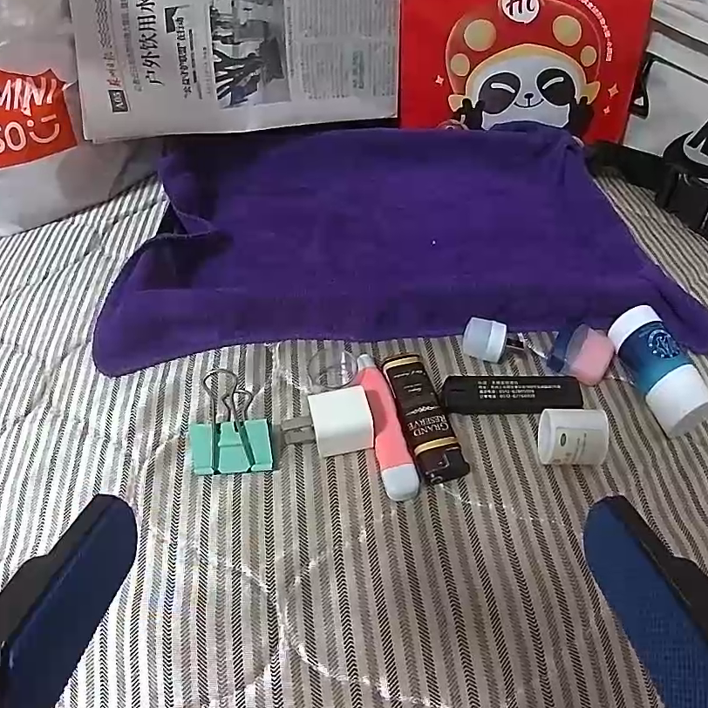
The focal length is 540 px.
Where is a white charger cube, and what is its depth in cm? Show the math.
Position in the image: (340, 423)
Opposite edges: (335, 389), (348, 452)
Span in pixels = √((348 - 335)² + (452 - 389)²) = 64 px
Actual span ≈ 3.2 cm
Distance from the camera = focal length × actual span / span in pixels = 540 × 3.2 / 64 = 27.0 cm
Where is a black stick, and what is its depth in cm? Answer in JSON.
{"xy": [510, 394], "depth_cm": 28.0}
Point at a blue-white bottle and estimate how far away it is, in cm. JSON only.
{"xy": [663, 370], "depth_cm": 26.3}
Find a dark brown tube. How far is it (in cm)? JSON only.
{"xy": [427, 430], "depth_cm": 26.7}
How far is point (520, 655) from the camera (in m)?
0.195
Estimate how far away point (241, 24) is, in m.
0.368
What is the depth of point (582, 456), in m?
0.245
